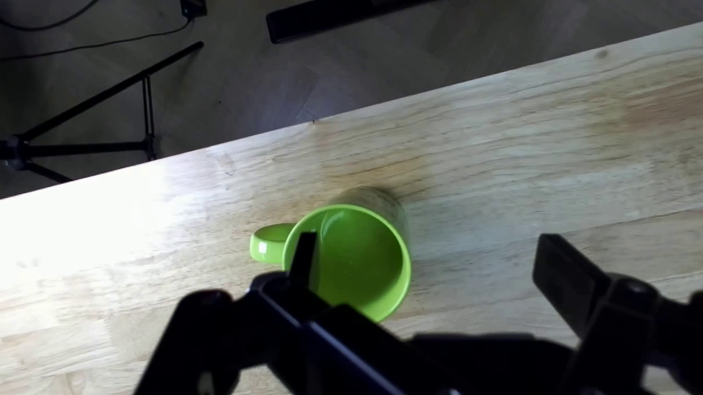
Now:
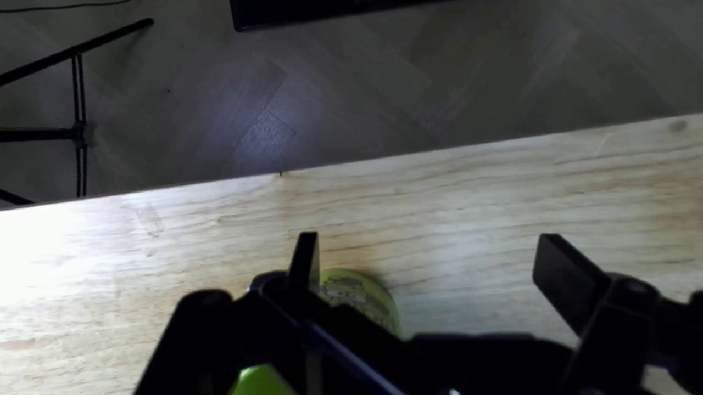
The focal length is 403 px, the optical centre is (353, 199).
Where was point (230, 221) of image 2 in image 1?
[281, 159]
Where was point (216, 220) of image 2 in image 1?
[271, 159]
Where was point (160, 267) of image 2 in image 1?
[235, 197]
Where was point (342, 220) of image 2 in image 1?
[359, 151]
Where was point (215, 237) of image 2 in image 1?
[271, 171]
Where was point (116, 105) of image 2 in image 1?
[177, 118]
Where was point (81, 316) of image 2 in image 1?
[183, 237]
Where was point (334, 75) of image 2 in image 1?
[361, 72]
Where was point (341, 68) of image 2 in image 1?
[366, 66]
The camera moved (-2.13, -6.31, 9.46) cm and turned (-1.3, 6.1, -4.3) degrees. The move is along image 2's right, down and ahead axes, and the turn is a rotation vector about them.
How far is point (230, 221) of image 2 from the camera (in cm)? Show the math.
Match in image 1: (281, 159)
Lens distortion: small
Without the rotation = (281, 159) rotated by (1.3, -6.1, 4.3) degrees = (239, 142)
Shift in y = 142 - 221 = -79 px
Pixels from centre = 142 - 199 = -57 px
Depth = (focal length * move down - pixels from centre * move ahead) / shift = (403 * (-6.31) - (-57) * 9.46) / (-79) = (-2542.93 - (-539.22)) / (-79) = -2003.71 / (-79) = 25.4 cm
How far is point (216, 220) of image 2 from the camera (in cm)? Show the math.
Match in image 1: (271, 159)
Lens distortion: small
Without the rotation = (271, 159) rotated by (1.3, -6.1, 4.3) degrees = (229, 141)
Shift in y = 141 - 220 = -79 px
Pixels from centre = 141 - 199 = -58 px
Depth = (focal length * move down - pixels from centre * move ahead) / shift = (403 * (-6.31) - (-58) * 9.46) / (-79) = (-2542.93 - (-548.68)) / (-79) = -1994.25 / (-79) = 25.2 cm
